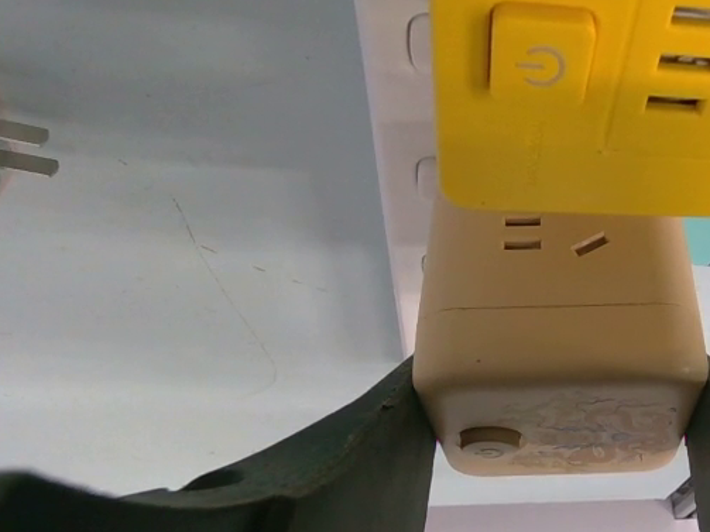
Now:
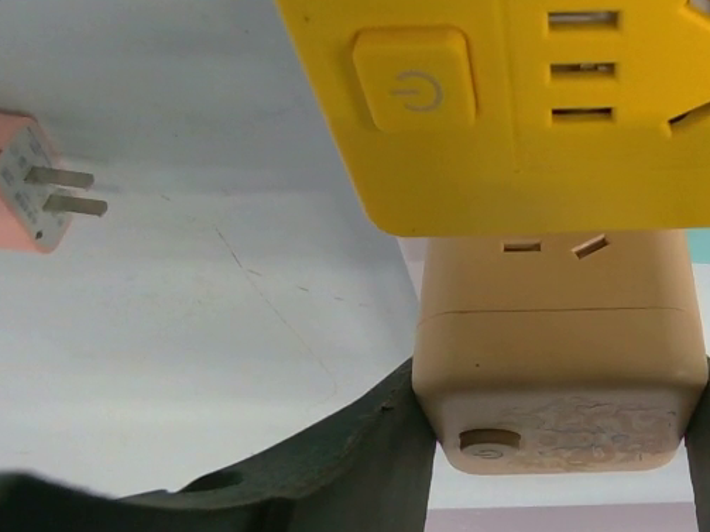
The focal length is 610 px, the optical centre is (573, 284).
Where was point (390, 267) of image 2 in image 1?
[359, 252]
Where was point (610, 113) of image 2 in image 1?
[696, 105]
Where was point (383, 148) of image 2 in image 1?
[486, 119]
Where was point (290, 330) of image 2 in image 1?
[236, 313]
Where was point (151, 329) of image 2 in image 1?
[77, 306]
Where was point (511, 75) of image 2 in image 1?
[629, 61]
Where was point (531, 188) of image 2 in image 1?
[610, 169]
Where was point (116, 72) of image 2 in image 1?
[92, 22]
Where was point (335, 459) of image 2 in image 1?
on the gripper
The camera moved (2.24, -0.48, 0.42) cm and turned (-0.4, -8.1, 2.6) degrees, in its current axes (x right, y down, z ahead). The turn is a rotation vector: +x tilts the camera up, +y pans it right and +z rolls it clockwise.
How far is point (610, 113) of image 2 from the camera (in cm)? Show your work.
In image 1: (696, 105)
Lens distortion: small
Corrected for the turn = (696, 105) rotated by (0.4, 8.1, -2.6) degrees = (780, 86)
Disparity in x = 780 - 610 = 170 px
Pixels from centre = 780 - 573 = 207 px
Depth = (focal length · move right - pixels from centre · move ahead) / disparity = (610 · 2.24 - 207 · 0.42) / 170 = (1366.4 - 86.94) / 170 = 1279.46 / 170 = 7.5 cm
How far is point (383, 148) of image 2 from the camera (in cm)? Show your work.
In image 1: (486, 119)
Lens distortion: small
Corrected for the turn = (486, 119) rotated by (0.4, 8.1, -2.6) degrees = (565, 118)
Disparity in x = 565 - 383 = 182 px
Pixels from centre = 565 - 573 = -8 px
Depth = (focal length · move right - pixels from centre · move ahead) / disparity = (610 · 2.24 - (-8) · 0.42) / 182 = (1366.4 - (-3.36)) / 182 = 1369.76 / 182 = 7.5 cm
